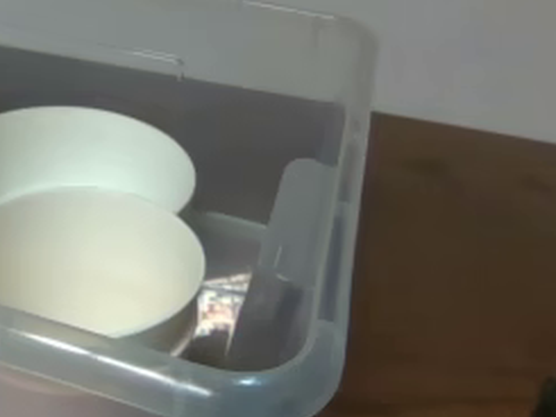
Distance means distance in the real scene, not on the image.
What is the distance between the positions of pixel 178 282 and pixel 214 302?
15.7cm

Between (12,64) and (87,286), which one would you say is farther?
(12,64)

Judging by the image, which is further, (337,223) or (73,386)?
(337,223)

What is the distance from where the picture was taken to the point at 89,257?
0.798ft

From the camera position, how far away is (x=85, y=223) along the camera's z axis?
242 millimetres

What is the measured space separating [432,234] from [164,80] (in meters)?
0.192

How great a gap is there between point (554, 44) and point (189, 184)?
0.350 meters

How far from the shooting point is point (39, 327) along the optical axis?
0.152m

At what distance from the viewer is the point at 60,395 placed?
0.165m

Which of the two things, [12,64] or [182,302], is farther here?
[12,64]

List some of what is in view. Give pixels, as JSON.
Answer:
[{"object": "container", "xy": [327, 118]}]

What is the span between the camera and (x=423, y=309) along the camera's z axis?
0.411m

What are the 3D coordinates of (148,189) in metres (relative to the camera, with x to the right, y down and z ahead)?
(-0.067, -0.010, 0.373)

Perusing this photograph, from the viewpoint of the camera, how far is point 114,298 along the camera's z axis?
0.243m

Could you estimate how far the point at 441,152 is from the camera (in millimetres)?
572

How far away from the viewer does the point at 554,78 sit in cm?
58.5

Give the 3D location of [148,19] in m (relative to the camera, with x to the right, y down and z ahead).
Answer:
(-0.070, -0.102, 0.386)

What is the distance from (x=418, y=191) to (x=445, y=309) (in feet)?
0.395
